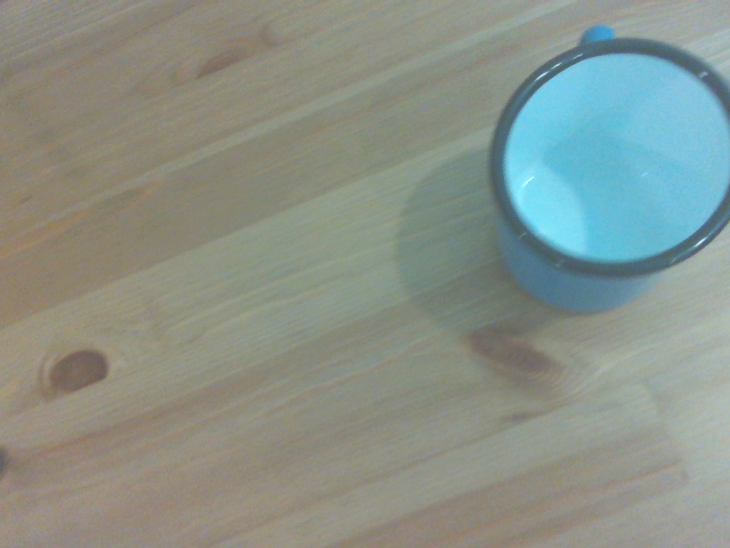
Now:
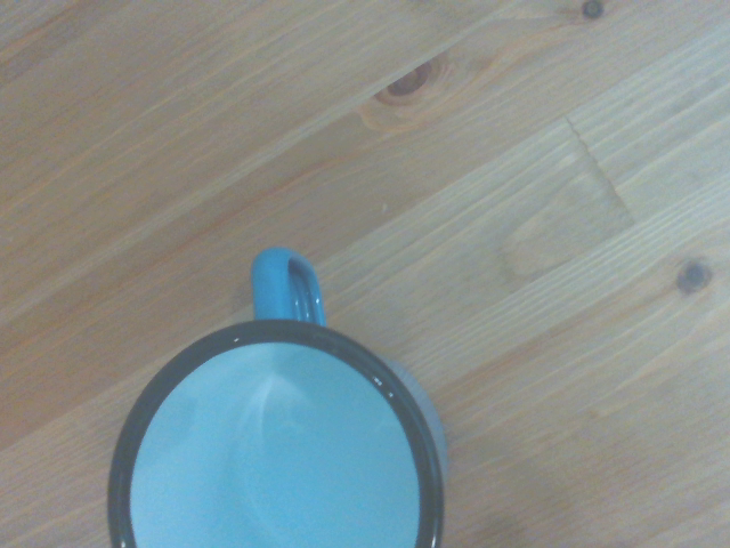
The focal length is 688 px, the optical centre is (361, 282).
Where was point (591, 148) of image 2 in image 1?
out of view
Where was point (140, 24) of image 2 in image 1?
out of view
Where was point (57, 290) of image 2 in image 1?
[350, 100]
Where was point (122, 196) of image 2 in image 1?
[410, 37]
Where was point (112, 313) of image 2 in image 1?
[394, 119]
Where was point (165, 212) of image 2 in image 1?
[445, 51]
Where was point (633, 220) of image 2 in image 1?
out of view
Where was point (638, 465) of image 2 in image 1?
out of view
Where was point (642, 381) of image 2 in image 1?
out of view
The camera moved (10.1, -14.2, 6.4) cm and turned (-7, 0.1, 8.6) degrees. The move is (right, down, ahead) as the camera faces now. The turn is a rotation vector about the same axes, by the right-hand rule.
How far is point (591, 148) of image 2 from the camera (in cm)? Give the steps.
Match in image 1: out of view, so can't triangulate
Depth ≈ 25.4 cm
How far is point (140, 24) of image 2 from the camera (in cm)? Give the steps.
Match in image 1: out of view, so can't triangulate
Depth ≈ 29.6 cm
